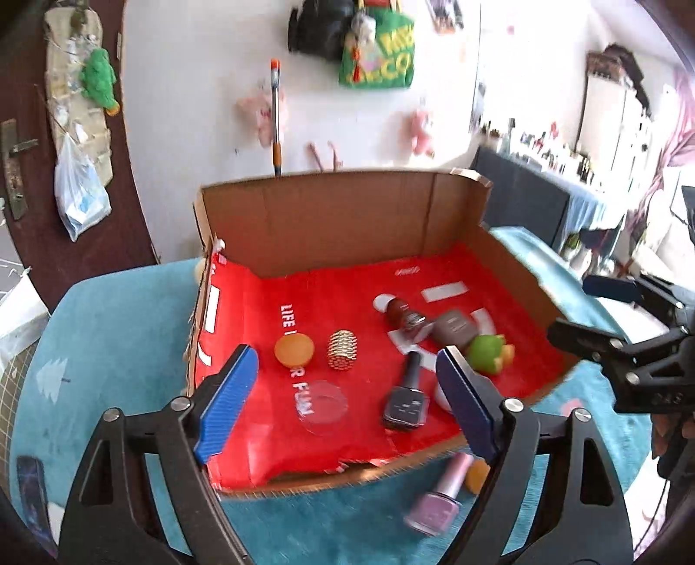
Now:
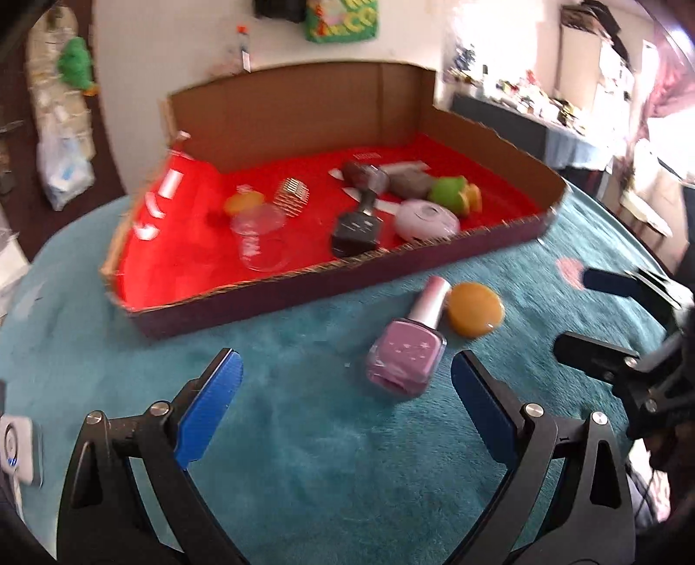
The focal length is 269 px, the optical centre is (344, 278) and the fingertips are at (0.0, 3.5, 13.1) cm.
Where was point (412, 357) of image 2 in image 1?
[435, 519]
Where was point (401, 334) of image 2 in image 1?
[429, 505]
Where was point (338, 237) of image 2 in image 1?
[390, 419]
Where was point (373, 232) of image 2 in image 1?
[420, 412]
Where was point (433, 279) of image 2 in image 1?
[459, 455]
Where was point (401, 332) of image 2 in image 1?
[429, 503]
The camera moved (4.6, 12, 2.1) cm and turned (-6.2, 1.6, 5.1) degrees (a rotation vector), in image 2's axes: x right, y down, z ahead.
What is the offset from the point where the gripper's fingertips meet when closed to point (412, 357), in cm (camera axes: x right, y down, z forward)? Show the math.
In image 1: (435, 519)
Lens distortion: too large to triangulate
Estimated depth ≈ 13.1 cm
Right of the camera ≈ 3.5 cm
Down from the camera ≈ 4.0 cm
From the fingertips = (right, down, depth) − fingertips = (3.5, 4.0, 13.1) − (0.0, 3.5, 13.1) = (3.5, 0.5, 0.0) cm
Between the fingers? maybe
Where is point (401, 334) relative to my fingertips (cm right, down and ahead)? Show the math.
In image 1: (429, 505)
Lens distortion: too large to triangulate
Estimated depth ≈ 14.0 cm
Right of the camera = (x − centre x) × depth ÷ focal length = (401 − 344) × 14.0 ÷ 269 = 3.0 cm
Down from the camera = (y − centre y) × depth ÷ focal length = (334 − 278) × 14.0 ÷ 269 = 2.9 cm
From the fingertips = (right, down, depth) − fingertips = (3.0, 2.9, 14.0) − (0.0, 3.5, 13.1) = (3.0, -0.6, 0.9) cm
Between the fingers? maybe
